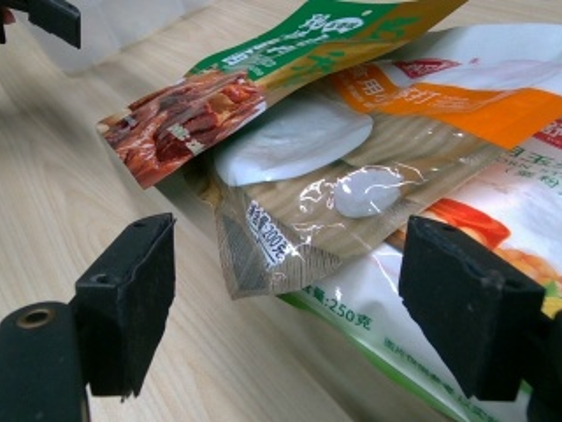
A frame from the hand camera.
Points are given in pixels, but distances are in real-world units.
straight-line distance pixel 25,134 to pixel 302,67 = 234 mm
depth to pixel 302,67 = 240 mm
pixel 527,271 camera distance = 123 mm
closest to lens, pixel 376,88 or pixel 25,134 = Pixel 376,88
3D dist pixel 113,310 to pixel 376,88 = 210 mm
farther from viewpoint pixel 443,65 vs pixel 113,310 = Pixel 443,65
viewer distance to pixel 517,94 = 170 mm
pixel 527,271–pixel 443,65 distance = 153 mm
